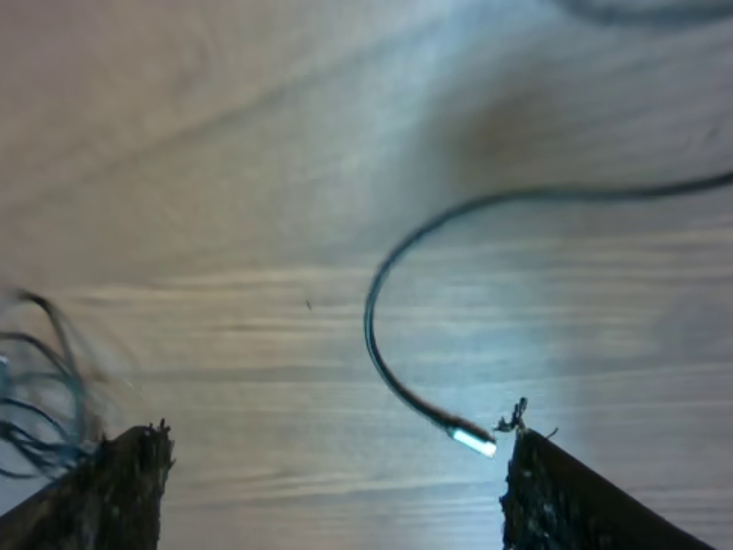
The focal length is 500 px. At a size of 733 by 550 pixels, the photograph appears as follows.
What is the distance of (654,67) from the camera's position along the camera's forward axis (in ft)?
0.729

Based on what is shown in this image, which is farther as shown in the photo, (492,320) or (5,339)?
(5,339)

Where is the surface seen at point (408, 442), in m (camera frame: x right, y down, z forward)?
(0.028, 0.112, 0.334)

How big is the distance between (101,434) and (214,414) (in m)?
0.122

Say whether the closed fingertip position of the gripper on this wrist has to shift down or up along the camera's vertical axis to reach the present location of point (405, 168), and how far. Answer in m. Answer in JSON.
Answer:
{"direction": "up", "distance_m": 0.091}

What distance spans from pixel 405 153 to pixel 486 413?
0.547 feet

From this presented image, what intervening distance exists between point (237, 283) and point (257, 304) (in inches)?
0.74

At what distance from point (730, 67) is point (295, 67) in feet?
0.649

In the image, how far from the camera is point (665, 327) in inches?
10.44

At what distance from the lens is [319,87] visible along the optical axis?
0.258 meters

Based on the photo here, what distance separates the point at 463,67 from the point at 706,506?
289mm

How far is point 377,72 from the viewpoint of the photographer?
24.9cm

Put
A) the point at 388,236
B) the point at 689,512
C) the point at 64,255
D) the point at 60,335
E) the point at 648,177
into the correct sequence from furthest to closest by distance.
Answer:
the point at 60,335, the point at 64,255, the point at 689,512, the point at 388,236, the point at 648,177

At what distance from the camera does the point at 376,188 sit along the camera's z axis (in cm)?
27.2

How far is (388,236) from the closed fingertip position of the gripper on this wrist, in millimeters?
195

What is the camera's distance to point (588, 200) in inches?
9.83

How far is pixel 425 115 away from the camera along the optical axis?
9.90 inches

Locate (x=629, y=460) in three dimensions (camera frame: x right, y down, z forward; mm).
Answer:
(157, 111, 301)

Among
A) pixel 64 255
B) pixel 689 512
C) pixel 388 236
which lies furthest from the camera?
pixel 64 255

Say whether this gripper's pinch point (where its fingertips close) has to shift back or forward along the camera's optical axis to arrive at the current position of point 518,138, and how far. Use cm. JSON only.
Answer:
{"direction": "forward", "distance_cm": 15.1}

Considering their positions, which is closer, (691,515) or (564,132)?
(564,132)

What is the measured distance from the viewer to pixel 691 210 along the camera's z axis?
0.790ft

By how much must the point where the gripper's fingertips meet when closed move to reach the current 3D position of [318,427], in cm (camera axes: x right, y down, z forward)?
(-3.0, 7.3, 25.3)

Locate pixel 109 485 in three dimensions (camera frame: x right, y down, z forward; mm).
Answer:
(-37, 30, 69)

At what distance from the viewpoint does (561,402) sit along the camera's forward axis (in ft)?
0.971

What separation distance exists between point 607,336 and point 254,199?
8.38 inches

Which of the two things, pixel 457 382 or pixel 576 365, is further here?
pixel 457 382
